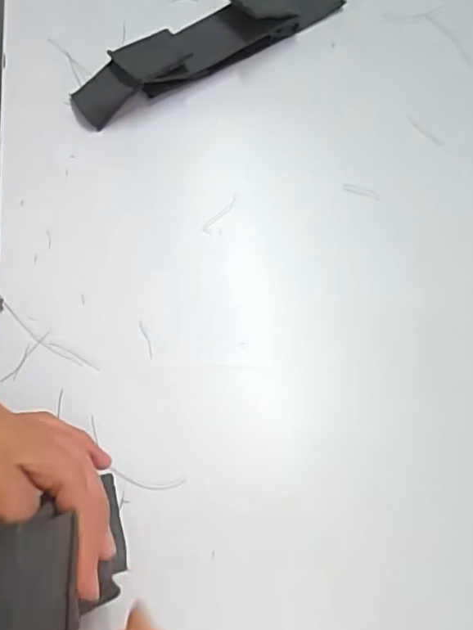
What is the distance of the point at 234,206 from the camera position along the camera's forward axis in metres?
0.399

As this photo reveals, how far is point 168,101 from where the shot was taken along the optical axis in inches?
16.75

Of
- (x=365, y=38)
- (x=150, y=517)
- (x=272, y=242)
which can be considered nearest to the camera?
(x=150, y=517)

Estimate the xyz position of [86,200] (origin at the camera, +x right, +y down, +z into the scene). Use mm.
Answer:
(-106, -81, 391)

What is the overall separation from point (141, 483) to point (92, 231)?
0.545 feet

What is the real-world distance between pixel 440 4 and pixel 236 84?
191mm

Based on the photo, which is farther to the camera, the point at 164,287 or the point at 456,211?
the point at 456,211

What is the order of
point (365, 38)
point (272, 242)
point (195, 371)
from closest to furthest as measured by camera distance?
1. point (195, 371)
2. point (272, 242)
3. point (365, 38)

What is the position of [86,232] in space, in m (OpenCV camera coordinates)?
(-0.104, -0.057, 0.382)

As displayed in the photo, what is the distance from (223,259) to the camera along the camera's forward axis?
1.268 ft

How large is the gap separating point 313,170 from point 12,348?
0.237m

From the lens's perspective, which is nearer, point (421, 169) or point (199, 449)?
point (199, 449)

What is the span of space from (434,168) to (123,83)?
22.5 centimetres

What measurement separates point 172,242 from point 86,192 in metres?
0.073

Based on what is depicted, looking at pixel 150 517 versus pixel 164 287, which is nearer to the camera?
pixel 150 517

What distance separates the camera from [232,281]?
0.380 meters

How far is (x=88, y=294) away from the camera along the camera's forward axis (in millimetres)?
365

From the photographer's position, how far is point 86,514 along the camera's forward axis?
0.233 metres

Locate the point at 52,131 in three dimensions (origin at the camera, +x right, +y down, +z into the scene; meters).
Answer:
(-0.139, -0.139, 0.412)

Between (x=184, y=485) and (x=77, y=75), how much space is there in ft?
1.011

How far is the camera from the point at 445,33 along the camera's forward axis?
1.609ft

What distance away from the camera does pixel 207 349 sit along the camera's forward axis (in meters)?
0.361

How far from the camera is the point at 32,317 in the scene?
0.352 m
